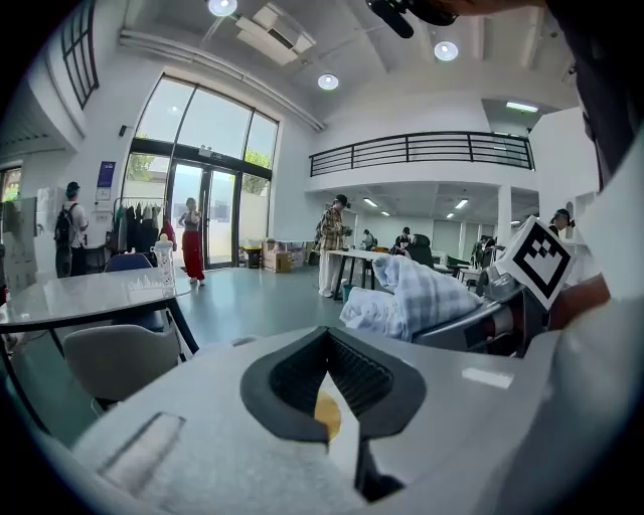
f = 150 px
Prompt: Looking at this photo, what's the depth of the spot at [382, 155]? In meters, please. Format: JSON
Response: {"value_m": 3.20}

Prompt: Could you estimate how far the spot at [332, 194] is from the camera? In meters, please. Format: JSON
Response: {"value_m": 5.62}

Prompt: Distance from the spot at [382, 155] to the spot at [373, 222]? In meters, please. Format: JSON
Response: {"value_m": 3.39}

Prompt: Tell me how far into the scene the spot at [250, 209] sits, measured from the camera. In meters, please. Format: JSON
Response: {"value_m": 3.52}

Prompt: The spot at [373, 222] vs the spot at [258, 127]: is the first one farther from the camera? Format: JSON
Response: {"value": true}

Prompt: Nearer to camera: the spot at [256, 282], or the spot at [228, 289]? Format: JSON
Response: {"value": "spot at [228, 289]"}

